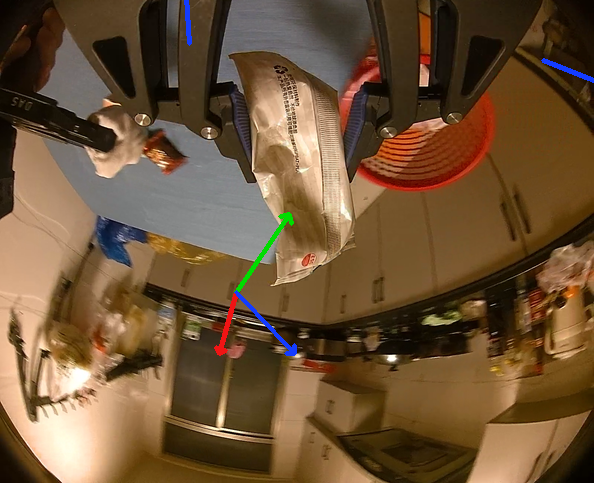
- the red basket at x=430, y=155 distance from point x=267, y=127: 31.5cm
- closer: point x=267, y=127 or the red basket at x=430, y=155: point x=267, y=127
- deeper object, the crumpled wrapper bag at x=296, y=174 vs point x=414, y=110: the crumpled wrapper bag at x=296, y=174
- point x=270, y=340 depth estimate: 211.3cm
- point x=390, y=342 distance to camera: 117.5cm
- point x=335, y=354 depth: 160.6cm
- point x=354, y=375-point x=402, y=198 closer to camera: point x=402, y=198
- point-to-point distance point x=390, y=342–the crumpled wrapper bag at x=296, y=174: 137.2cm
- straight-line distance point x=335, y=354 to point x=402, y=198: 126.3cm
